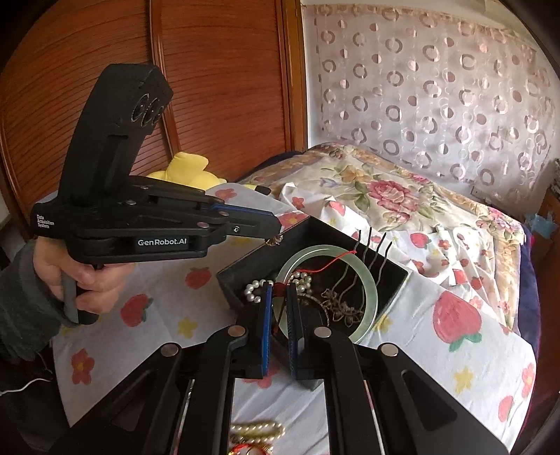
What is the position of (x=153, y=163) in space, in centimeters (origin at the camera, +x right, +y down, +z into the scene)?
(-50.8, -29.3, 73.5)

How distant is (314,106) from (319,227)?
213.6cm

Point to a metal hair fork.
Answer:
(364,259)

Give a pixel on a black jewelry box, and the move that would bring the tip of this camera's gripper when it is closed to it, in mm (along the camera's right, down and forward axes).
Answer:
[242, 277], offset (-38, 4, 81)

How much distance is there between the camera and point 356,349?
7.1 centimetres

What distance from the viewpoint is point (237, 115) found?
0.900 meters

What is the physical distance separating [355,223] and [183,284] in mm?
555

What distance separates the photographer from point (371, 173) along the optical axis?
102.3 centimetres

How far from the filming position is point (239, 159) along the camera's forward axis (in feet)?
3.401

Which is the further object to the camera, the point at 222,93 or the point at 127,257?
the point at 222,93

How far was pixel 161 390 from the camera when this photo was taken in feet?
0.144

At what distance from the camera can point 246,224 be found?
14.9 cm

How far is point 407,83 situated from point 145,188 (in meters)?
1.942

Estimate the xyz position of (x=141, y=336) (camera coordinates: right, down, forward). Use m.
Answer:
(-0.158, 0.116, 0.193)

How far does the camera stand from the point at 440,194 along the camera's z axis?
862mm

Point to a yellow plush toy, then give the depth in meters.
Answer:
(189,170), 0.628 meters

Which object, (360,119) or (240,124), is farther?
(360,119)

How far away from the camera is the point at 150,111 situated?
0.341 feet

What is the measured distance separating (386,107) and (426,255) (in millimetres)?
1507

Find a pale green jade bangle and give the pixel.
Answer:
(372, 291)

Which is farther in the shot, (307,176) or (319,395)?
(307,176)
